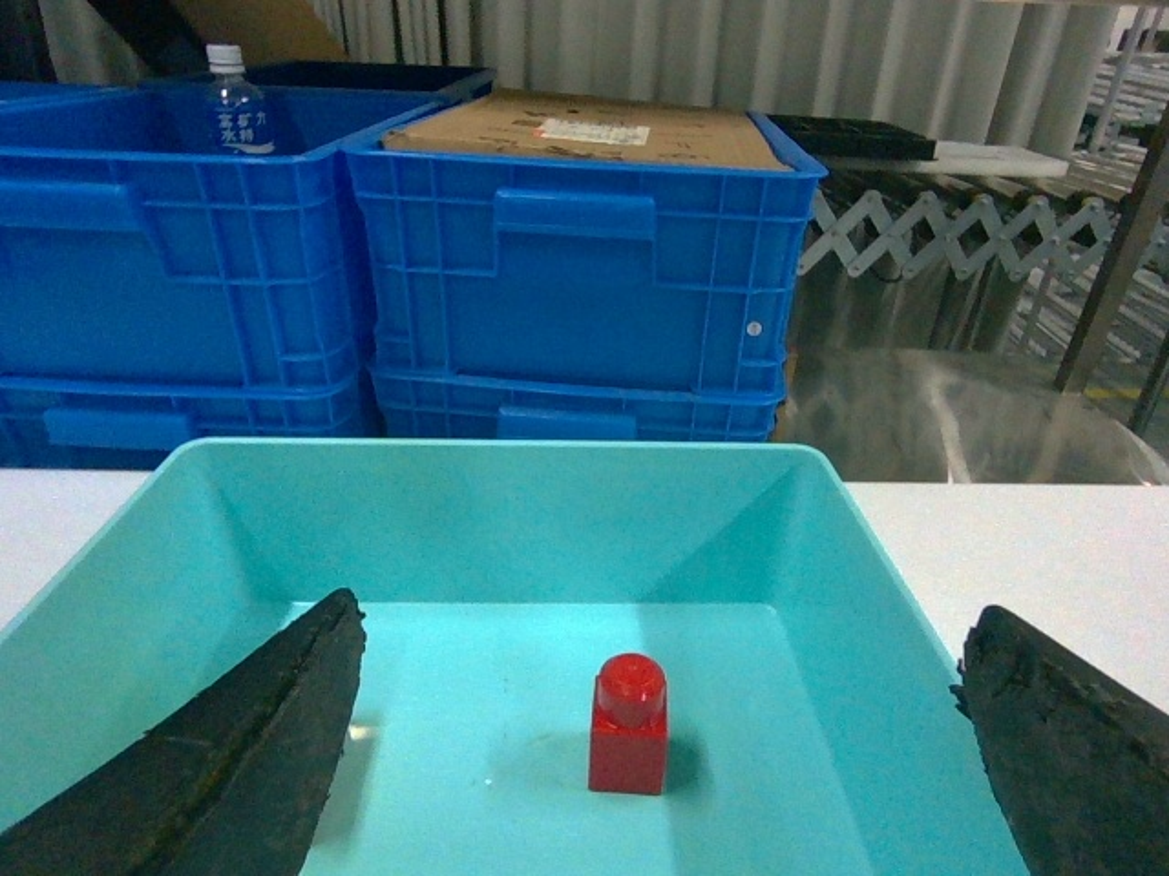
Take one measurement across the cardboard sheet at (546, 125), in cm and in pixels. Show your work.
Real size ≈ 29.4 cm
Endpoints: (423, 119), (763, 137)
Apparent size = √((763 - 423)² + (137 - 119)²) = 340 px
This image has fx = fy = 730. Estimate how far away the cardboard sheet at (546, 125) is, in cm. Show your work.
Distance from the camera = focal length × real size / apparent size = 730 × 29.4 / 340 = 63.1 cm
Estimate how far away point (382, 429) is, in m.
0.595
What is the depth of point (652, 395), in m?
0.533
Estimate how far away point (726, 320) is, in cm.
51.3
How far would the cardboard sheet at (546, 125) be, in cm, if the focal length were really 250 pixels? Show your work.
Distance from the camera = focal length × real size / apparent size = 250 × 29.4 / 340 = 21.6 cm
